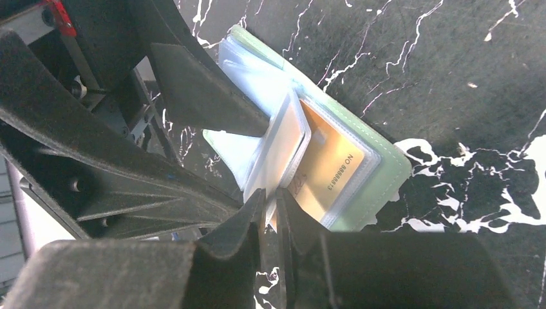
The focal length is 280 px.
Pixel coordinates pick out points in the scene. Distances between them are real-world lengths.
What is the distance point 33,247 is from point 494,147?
96.56 inches

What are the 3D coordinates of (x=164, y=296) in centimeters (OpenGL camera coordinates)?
(-1.2, -1.5, -3.0)

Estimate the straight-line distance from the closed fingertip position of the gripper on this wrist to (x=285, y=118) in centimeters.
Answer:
4.4

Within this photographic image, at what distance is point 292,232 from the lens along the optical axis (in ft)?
0.274

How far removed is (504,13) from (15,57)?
0.163 m

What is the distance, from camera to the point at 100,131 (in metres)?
0.104

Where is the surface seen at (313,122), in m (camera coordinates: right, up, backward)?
(0.022, 0.020, -0.158)

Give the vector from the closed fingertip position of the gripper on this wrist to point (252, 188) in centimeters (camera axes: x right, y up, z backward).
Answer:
(-0.6, -0.3, -3.8)

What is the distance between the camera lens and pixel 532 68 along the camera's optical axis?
98 millimetres

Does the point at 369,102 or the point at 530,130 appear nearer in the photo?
the point at 530,130

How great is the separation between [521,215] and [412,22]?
0.090 meters

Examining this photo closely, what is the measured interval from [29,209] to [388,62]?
2536 millimetres

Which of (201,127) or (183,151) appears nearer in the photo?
(201,127)

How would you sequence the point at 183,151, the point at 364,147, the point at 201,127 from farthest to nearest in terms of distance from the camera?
the point at 183,151
the point at 201,127
the point at 364,147

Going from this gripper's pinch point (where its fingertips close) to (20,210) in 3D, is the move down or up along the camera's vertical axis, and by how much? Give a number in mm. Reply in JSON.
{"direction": "down", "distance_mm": 343}

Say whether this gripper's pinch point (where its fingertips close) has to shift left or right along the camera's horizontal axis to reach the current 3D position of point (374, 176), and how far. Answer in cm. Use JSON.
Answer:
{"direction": "right", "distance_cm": 5.8}

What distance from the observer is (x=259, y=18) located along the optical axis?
190 millimetres

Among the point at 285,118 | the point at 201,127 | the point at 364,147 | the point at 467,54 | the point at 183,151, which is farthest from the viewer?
the point at 183,151

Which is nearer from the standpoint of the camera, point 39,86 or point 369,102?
point 39,86

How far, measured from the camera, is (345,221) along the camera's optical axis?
152 mm

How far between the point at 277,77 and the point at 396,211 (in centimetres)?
10.8

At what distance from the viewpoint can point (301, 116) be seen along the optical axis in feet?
0.463

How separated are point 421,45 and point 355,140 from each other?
5.1cm

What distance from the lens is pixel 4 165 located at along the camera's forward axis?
1984 mm

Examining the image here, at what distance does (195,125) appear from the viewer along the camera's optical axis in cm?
20.0

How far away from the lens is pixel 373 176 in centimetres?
14.0

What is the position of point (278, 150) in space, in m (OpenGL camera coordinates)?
(0.003, 0.004, -0.156)
